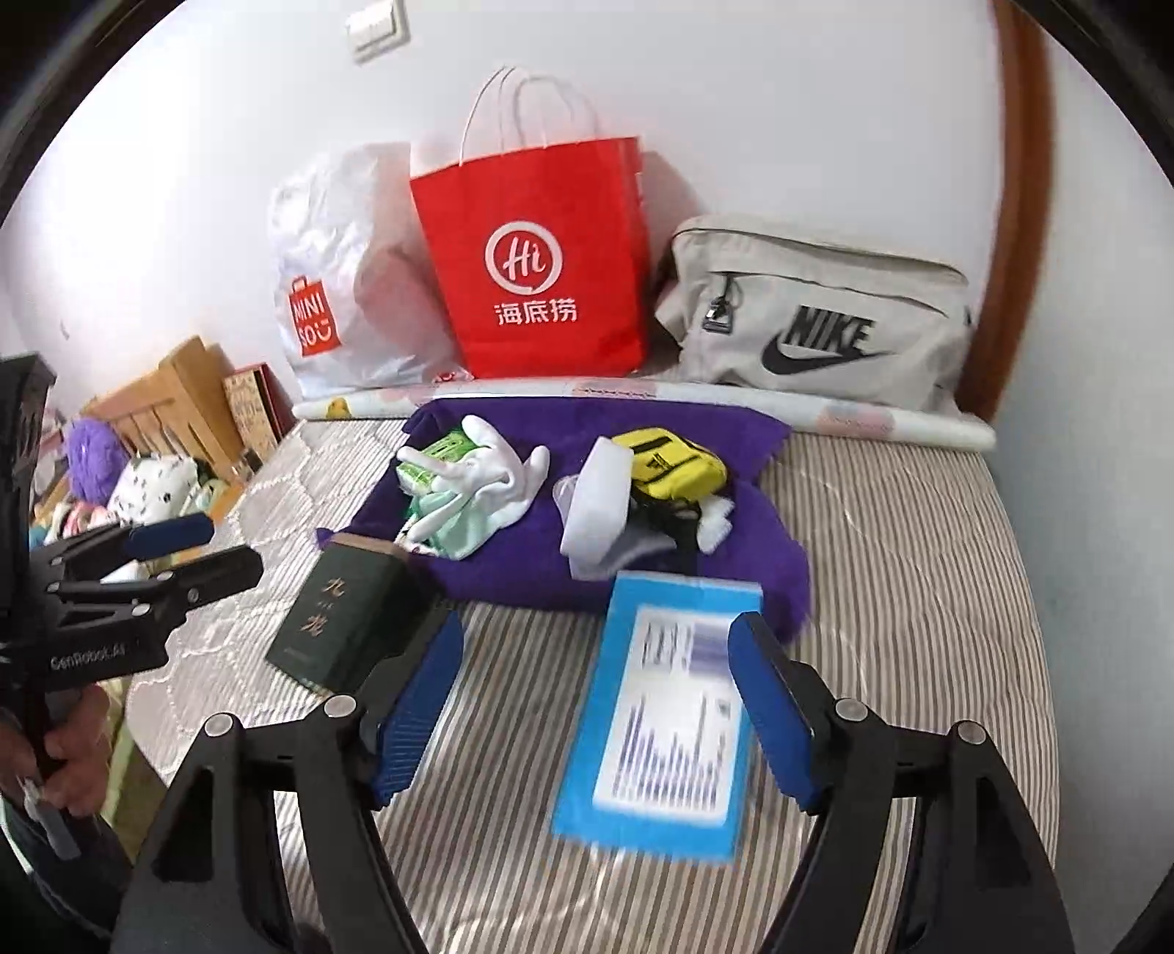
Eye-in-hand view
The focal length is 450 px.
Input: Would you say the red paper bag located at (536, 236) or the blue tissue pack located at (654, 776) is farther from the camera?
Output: the red paper bag
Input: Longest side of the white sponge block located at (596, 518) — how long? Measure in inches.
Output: 3.5in
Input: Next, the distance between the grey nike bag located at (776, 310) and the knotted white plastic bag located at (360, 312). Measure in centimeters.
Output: 44.7cm
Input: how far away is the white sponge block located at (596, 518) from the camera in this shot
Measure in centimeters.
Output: 30.1cm
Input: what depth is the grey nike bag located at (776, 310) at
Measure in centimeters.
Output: 38.5cm
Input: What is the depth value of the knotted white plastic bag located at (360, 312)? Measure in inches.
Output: 17.1in
